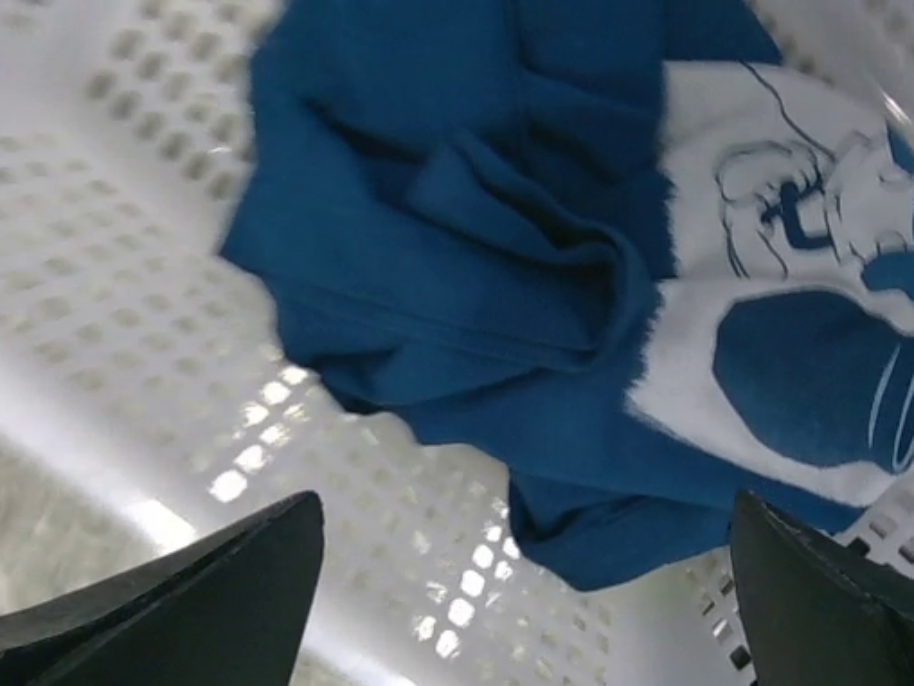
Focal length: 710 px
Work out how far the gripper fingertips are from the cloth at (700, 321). roughly 10 cm
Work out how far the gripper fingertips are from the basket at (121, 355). roughly 12 cm
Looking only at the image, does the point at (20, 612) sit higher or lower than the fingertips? lower
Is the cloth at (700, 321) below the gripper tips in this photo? no
